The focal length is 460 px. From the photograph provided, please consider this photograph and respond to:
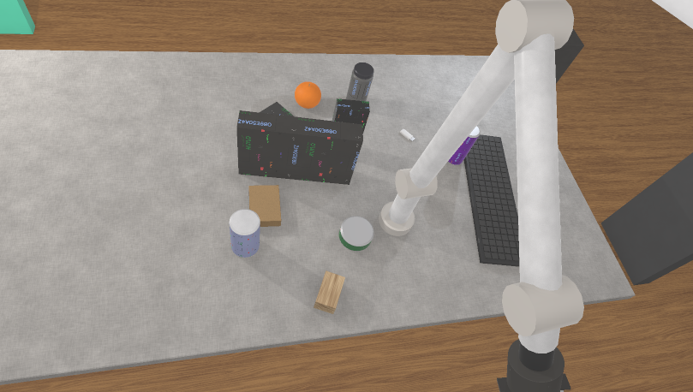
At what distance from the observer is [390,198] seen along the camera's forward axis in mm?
1249

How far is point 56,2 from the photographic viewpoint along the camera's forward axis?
2.293 metres

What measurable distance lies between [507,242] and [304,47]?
165.1cm

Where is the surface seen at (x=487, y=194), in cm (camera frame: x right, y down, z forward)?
(39.8, -0.4, 129.2)

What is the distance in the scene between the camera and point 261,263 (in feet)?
3.560

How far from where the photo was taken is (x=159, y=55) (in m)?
1.386

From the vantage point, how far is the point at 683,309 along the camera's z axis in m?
1.956

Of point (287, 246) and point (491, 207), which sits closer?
point (287, 246)

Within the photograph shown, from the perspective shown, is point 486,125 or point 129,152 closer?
point 129,152

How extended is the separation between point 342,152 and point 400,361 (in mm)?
880

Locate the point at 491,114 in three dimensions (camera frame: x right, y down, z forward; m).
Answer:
(0.472, -0.267, 1.497)

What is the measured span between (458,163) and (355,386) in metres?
0.827

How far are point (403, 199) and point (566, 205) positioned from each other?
1.870 ft

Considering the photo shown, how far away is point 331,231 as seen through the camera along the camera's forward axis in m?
1.163

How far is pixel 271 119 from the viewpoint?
107.9cm

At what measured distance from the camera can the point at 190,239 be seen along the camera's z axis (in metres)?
1.087

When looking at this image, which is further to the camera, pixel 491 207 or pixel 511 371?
pixel 491 207
